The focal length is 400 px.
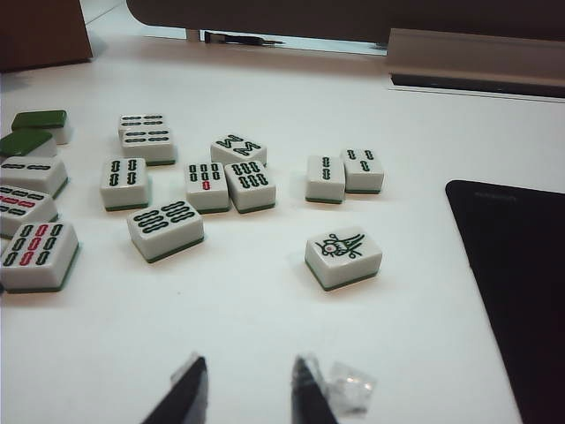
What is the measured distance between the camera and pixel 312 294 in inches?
10.36

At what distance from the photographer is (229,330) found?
0.237 m

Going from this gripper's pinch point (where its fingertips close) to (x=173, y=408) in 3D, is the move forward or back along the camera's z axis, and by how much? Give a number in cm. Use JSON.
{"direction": "back", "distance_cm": 1.7}

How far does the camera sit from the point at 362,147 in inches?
16.87

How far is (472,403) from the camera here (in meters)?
0.212

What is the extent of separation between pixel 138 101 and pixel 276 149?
0.647ft

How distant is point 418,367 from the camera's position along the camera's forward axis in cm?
22.6

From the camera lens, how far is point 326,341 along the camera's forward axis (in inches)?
9.28

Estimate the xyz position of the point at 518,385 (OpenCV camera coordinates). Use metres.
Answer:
(0.125, 0.094, 0.220)

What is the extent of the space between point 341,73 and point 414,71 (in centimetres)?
12.6

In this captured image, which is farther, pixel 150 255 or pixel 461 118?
pixel 461 118

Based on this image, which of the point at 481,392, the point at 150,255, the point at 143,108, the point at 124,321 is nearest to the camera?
the point at 481,392

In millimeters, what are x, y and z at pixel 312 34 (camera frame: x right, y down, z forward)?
(38, -296, 665)

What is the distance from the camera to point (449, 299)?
0.879 ft

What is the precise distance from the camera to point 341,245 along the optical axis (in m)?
0.271

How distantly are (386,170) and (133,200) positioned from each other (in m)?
0.234

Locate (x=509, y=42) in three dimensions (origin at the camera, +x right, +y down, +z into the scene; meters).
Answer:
(0.341, -0.264, 0.625)

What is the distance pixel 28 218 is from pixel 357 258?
0.225 metres

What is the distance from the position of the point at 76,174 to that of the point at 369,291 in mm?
271

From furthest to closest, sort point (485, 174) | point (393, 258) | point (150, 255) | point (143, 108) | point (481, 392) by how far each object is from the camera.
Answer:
point (143, 108) → point (485, 174) → point (393, 258) → point (150, 255) → point (481, 392)

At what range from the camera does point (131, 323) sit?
0.237 meters

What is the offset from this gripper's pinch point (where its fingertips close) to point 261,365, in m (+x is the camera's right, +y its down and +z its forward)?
(-0.006, 0.046, 0.126)

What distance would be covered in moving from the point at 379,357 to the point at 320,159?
0.613 feet

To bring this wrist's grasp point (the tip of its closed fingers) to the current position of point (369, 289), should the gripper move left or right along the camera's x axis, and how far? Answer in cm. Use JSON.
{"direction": "right", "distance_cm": 6.3}

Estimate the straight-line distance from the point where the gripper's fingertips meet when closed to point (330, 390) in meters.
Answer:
0.134

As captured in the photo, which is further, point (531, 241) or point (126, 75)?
point (126, 75)
